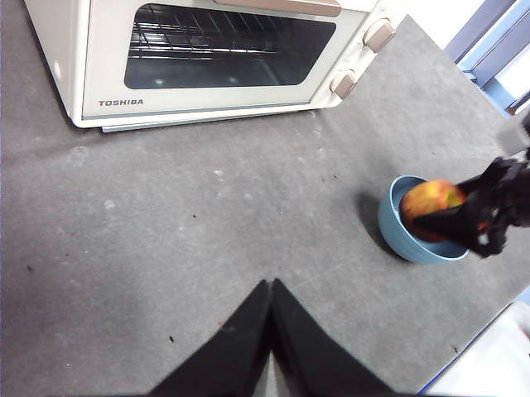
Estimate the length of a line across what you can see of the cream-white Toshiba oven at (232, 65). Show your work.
Actual span: about 37.3 cm
Edge pixels: (49, 65), (367, 65)
Span in pixels = 367 - 49 = 318 px
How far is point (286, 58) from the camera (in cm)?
42.5
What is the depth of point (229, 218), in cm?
40.5
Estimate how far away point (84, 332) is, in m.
0.29
